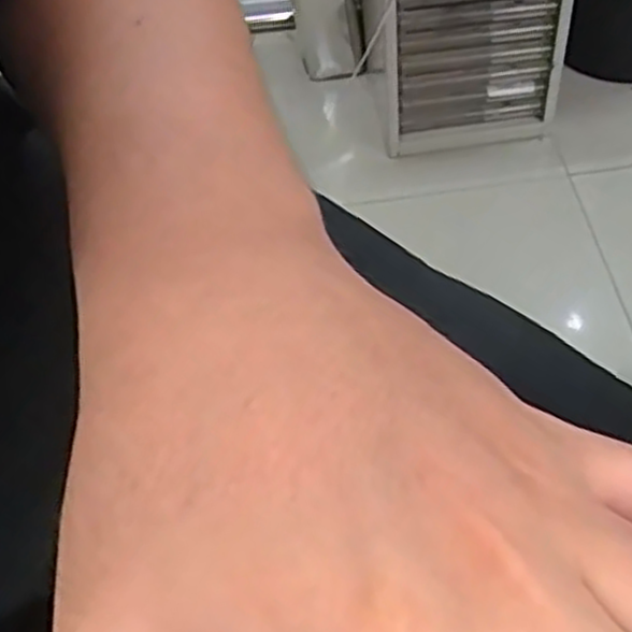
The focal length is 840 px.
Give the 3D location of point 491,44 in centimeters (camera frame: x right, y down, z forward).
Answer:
(26.6, -41.0, 121.6)

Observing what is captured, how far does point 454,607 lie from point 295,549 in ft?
0.09

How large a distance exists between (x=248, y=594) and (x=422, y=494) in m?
0.03

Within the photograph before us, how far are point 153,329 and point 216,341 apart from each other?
0.53 inches

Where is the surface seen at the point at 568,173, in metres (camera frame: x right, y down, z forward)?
(0.404, -0.226, 1.296)

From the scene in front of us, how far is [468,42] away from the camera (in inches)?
47.64

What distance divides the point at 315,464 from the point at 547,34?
118.5 centimetres

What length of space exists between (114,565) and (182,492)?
0.02 meters

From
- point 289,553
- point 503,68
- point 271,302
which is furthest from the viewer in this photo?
point 503,68

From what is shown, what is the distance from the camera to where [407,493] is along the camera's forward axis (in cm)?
15.4

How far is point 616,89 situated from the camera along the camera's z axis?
1.41 meters

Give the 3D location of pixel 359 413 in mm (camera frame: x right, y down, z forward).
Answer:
(9, 18, 165)

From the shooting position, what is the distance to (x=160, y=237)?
0.19m

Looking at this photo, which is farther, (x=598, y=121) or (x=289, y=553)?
(x=598, y=121)

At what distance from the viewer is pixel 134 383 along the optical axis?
175mm

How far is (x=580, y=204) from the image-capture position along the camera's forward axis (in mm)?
1292

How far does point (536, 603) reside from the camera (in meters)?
0.15

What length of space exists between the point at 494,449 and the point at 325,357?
3.9 cm

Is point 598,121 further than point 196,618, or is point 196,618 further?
point 598,121

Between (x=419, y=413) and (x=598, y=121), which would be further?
(x=598, y=121)

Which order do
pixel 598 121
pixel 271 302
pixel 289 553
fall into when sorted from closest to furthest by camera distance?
pixel 289 553 < pixel 271 302 < pixel 598 121

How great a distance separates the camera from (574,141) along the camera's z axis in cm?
137.0

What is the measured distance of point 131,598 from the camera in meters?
0.16
